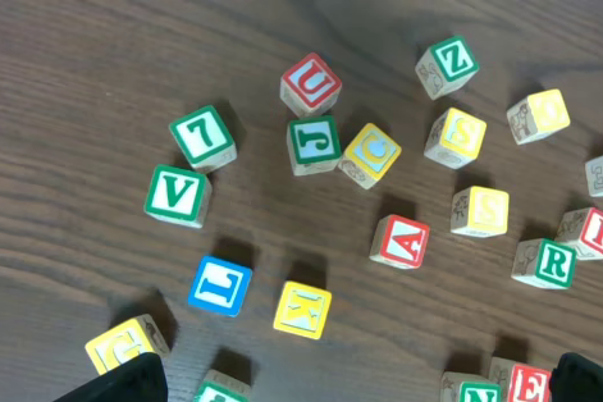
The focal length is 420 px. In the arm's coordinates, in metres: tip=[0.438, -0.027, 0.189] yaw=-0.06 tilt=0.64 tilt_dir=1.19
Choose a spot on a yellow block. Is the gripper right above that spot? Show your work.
Yellow block: pixel (305, 301)
Where the gripper would land: (290, 324)
Error right in the image ≈ 0.009 m
Error up in the image ≈ 0.015 m
Image right, in the arm's axes = (cos(yaw), sin(yaw)) = (cos(-0.06), sin(-0.06)) = (0.998, -0.060)
Image up, in the arm's axes = (-sin(yaw), cos(yaw)) = (0.060, 0.998)
Move = error right × image right + error up × image up = 0.009 × (0.998, -0.060) + 0.015 × (0.060, 0.998) = (0.010, 0.014) m
Target = tip + move = (0.438, -0.027) + (0.010, 0.014) = (0.448, -0.013) m
Length of the move = √(0.010² + 0.014²) = 0.017 m
Lined up (within 0.02 m)? 0.017 < 0.02, so yes
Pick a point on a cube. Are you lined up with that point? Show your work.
Cube: pixel (538, 114)
Where the gripper would land: (290, 324)
Error right in the image ≈ 0.178 m
Error up in the image ≈ 0.154 m
Image right, in the arm's axes = (cos(yaw), sin(yaw)) = (cos(-0.06), sin(-0.06)) = (0.998, -0.060)
Image up, in the arm's axes = (-sin(yaw), cos(yaw)) = (0.060, 0.998)
Move = error right × image right + error up × image up = 0.178 × (0.998, -0.060) + 0.154 × (0.060, 0.998) = (0.187, 0.143) m
Target = tip + move = (0.438, -0.027) + (0.187, 0.143) = (0.625, 0.116) m
Length of the move = √(0.187² + 0.143²) = 0.235 m
Lined up (within 0.02 m)? 0.235 ≥ 0.02, so no
